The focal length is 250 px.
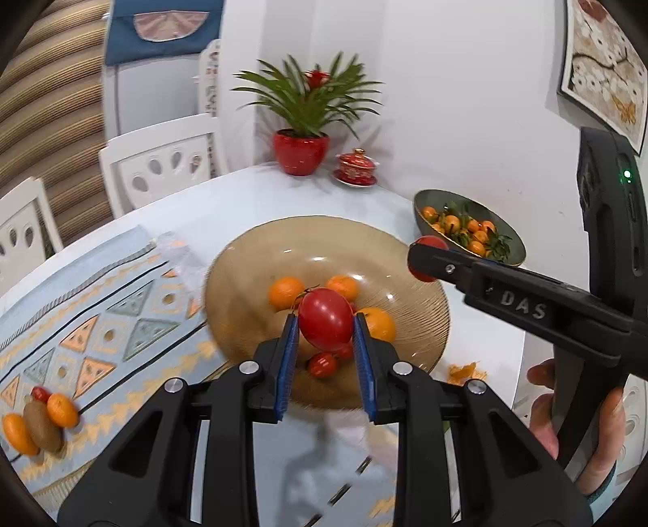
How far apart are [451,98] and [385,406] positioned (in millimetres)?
625

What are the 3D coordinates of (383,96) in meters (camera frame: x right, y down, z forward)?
(0.154, -0.425, 0.539)

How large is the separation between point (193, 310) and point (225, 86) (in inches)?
28.35

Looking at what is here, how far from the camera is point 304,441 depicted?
18.2 cm

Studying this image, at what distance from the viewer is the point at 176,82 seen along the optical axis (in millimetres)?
719

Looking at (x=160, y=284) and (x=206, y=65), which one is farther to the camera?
(x=206, y=65)

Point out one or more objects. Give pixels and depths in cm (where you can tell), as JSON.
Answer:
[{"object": "red tomato", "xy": [326, 320], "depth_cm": 11.0}, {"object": "kiwi", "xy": [41, 422]}, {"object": "patterned cloth", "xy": [101, 316]}, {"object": "amber glass plate", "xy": [263, 259]}]

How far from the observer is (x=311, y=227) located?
36.0 centimetres

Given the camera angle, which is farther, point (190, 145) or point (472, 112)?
point (190, 145)

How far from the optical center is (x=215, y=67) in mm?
594

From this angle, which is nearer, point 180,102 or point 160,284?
point 160,284

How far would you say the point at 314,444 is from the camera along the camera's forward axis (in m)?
0.180

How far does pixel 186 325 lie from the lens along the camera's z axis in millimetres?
256

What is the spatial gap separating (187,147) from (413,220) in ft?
2.068

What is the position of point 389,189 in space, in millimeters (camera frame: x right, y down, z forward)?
(183, -198, 666)

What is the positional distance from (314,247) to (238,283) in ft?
0.405

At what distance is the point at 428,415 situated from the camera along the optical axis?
0.056 m

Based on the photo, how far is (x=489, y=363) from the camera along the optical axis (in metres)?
0.276
